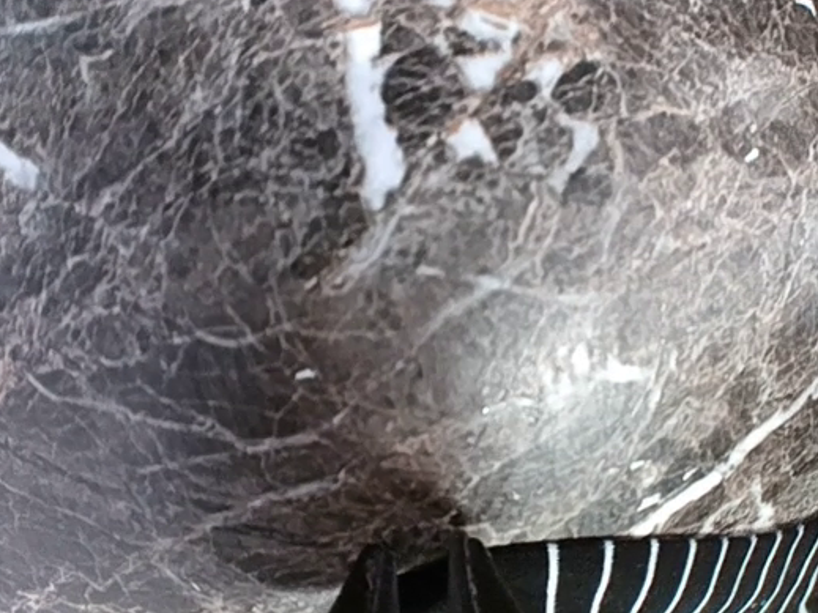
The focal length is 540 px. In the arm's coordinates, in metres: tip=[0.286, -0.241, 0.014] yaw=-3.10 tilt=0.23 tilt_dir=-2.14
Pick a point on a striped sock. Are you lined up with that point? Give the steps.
Striped sock: pixel (676, 596)
Where the gripper would land: (419, 544)
Offset right in the picture ~ 0.064 m
Offset up in the picture ~ -0.033 m
Picture right, in the arm's axes = (cos(yaw), sin(yaw)) = (cos(-3.10), sin(-3.10)) = (-0.999, -0.042)
Picture up, in the arm's axes = (-sin(yaw), cos(yaw)) = (0.042, -0.999)
Move = offset right * picture right + offset up * picture up = 0.064 * (-0.999, -0.042) + (-0.033) * (0.042, -0.999) = (-0.065, 0.030) m
New position = tip + move = (0.286, -0.241) + (-0.065, 0.030) = (0.221, -0.211) m
Length of the move = sqrt((-0.065)**2 + 0.030**2) = 0.072 m
Lined up (within 0.02 m)? 0.072 >= 0.02, so no
